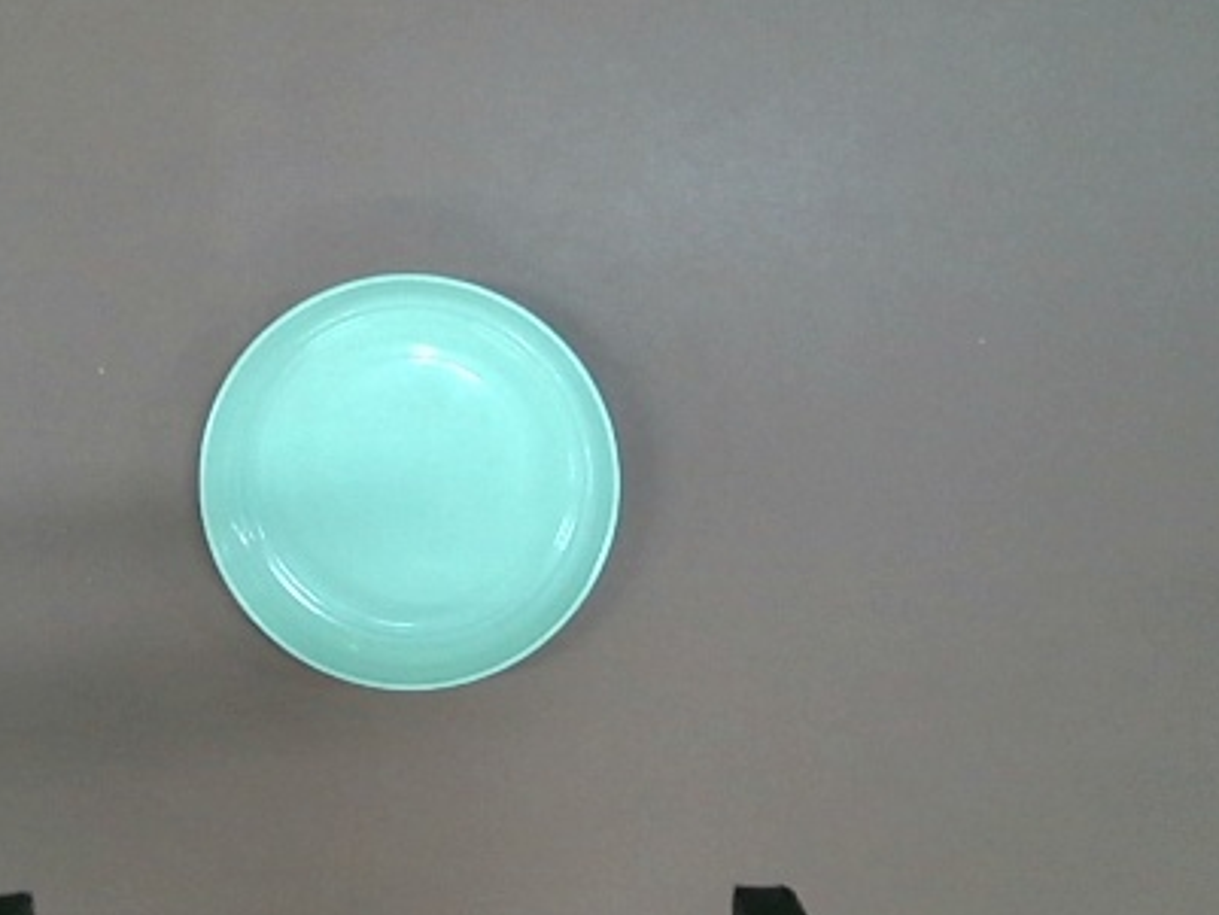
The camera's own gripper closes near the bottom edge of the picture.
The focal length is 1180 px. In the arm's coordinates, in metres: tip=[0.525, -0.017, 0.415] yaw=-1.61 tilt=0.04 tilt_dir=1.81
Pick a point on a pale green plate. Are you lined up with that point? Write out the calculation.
Pale green plate: at (405, 481)
Going straight down, the gripper lands at: (461, 498)
Gap right in the picture ~ -0.027 m
Gap up in the picture ~ 0.008 m
Picture right, in the arm's axes = (cos(yaw), sin(yaw)) = (cos(-1.61), sin(-1.61)) = (-0.039, -0.999)
Picture up, in the arm's axes = (-sin(yaw), cos(yaw)) = (0.999, -0.039)
Move = gap right * picture right + gap up * picture up = -0.027 * (-0.039, -0.999) + 0.008 * (0.999, -0.039) = (0.009, 0.027) m
Target = tip + move = (0.525, -0.017) + (0.009, 0.027) = (0.534, 0.010) m
Length of the move = sqrt(0.009**2 + 0.027**2) = 0.028 m
Lined up (within 0.02 m)? 0.028 >= 0.02, so no
